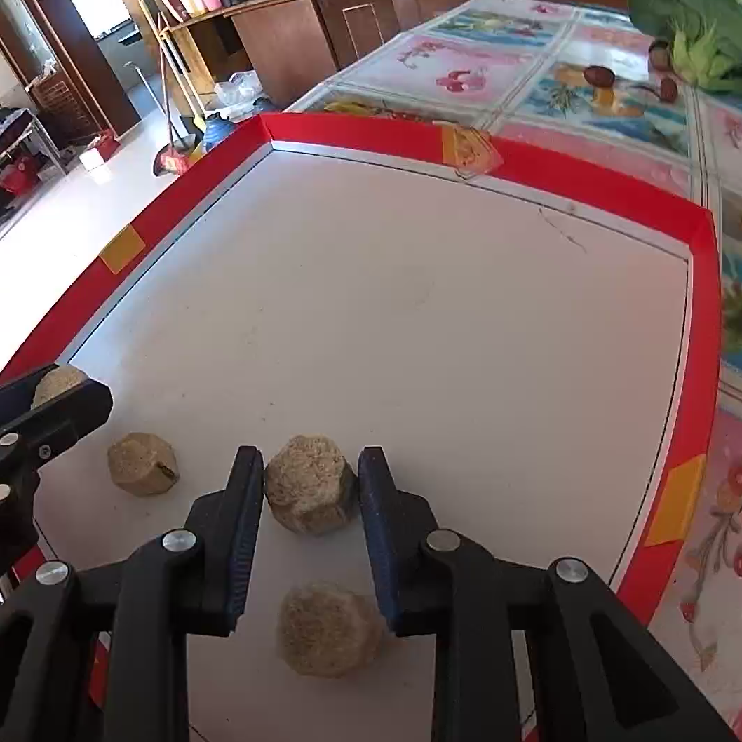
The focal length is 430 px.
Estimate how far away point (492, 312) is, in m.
0.150
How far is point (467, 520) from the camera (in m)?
0.112
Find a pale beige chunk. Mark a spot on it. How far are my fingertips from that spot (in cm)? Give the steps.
Where the fingertips would meet: at (312, 466), depth ≈ 12.9 cm
Pale beige chunk: at (311, 481), depth ≈ 11.4 cm
Forward = object depth - fingertip depth = 11.4 - 12.9 = -1.5 cm
Right of the fingertips ≈ 0.0 cm
Down from the fingertips ≈ 0.0 cm
Straight-line distance = √(forward² + right² + down²) = √((-1.5)² + 0.0² + 0.0²) = 1.5 cm
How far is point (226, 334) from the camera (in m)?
0.182
